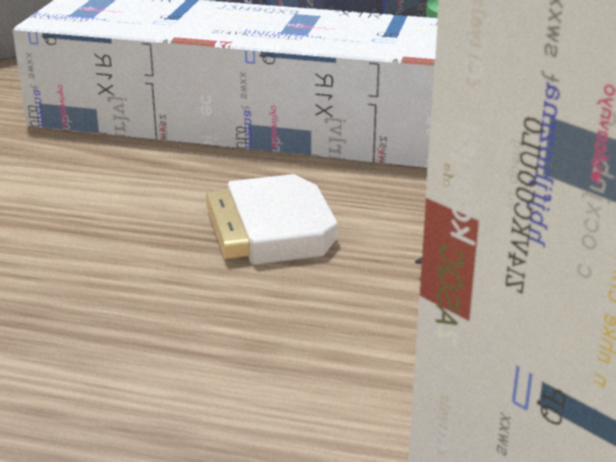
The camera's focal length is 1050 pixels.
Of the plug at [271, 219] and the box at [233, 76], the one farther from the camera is the box.
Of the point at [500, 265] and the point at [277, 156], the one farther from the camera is the point at [277, 156].
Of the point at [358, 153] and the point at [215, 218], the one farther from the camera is the point at [358, 153].
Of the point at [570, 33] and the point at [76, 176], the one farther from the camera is the point at [76, 176].
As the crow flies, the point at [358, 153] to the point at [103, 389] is 146 millimetres.
